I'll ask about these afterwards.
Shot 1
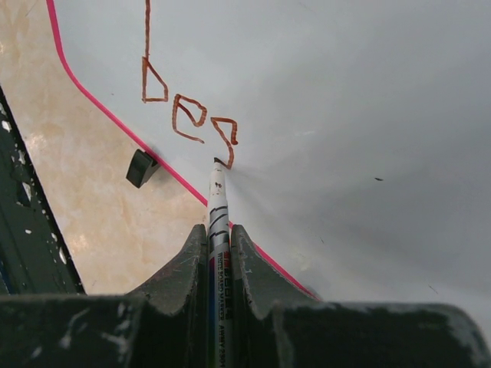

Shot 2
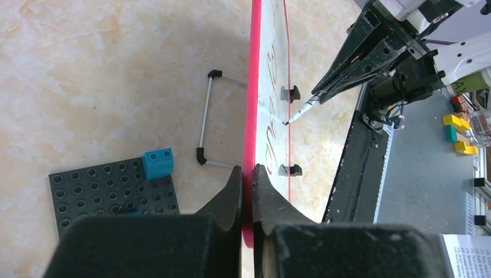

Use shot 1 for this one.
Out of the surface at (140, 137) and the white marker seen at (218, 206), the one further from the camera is the surface at (140, 137).
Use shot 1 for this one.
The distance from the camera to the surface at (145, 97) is 0.194 meters.
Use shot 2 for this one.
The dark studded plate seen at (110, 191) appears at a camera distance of 0.292 meters.
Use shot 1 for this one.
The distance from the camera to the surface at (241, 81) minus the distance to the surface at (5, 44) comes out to -0.139 meters.
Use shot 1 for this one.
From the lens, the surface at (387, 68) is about 0.104 meters away.
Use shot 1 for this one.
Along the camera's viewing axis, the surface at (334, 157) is 0.138 meters out.
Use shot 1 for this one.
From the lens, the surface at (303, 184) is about 0.159 meters away.
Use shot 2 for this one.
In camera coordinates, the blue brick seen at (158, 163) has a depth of 0.300 meters.
